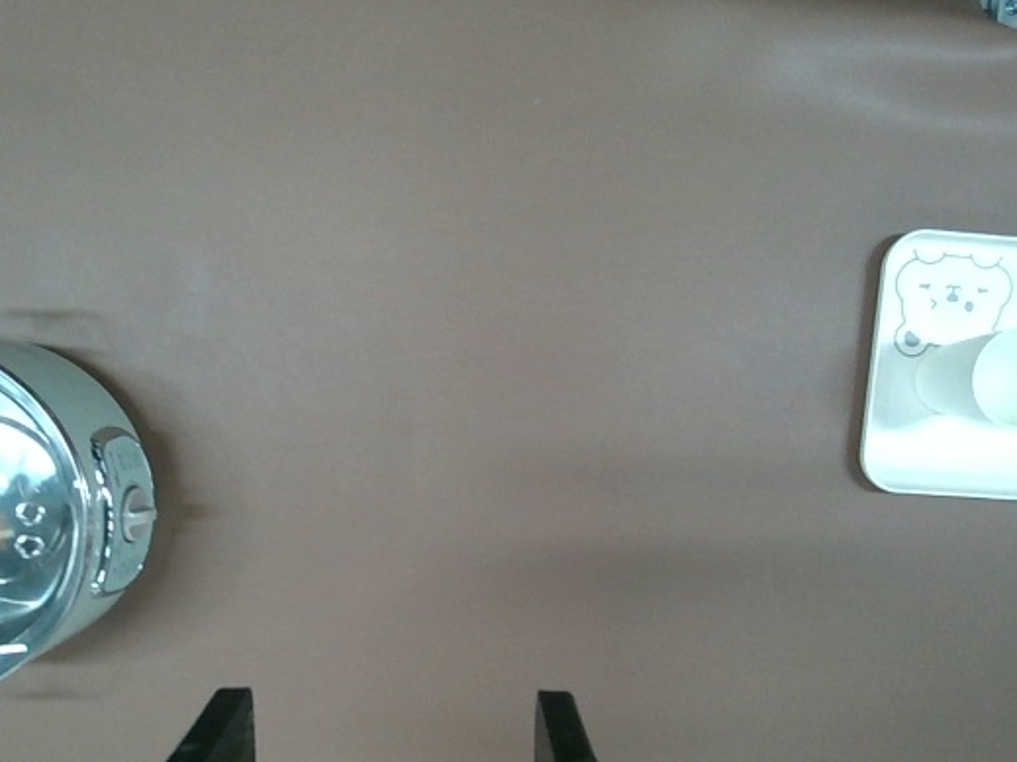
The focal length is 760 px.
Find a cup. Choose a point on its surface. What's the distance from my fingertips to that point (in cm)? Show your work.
Where the fingertips would meet: pixel (391, 752), depth: about 16.4 cm
Cup: pixel (1002, 377), depth: about 58.0 cm
Ahead = object depth - fingertip depth = 58.0 - 16.4 = 41.6 cm
Right of the fingertips: about 44.4 cm
Down from the fingertips: about -13.0 cm
Total distance = sqrt(ahead^2 + right^2 + down^2) = sqrt(41.6^2 + 44.4^2 + (-13.0)^2) = 62.2 cm
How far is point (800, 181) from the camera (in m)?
0.630
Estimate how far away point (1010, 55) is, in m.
0.628
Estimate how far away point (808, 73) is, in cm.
62.3
